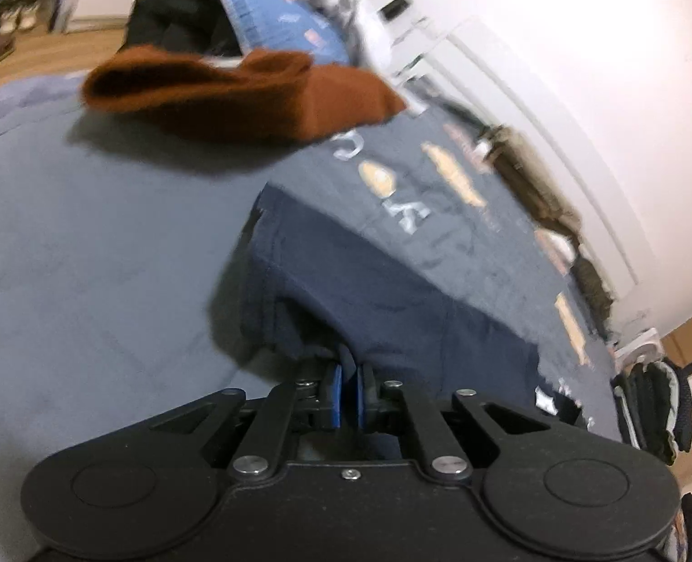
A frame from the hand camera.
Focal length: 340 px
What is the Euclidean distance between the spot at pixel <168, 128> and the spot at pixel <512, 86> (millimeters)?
1626 millimeters
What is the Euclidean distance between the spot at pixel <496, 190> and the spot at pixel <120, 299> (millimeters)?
1121 millimeters
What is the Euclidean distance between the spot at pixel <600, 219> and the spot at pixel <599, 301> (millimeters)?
499 millimeters
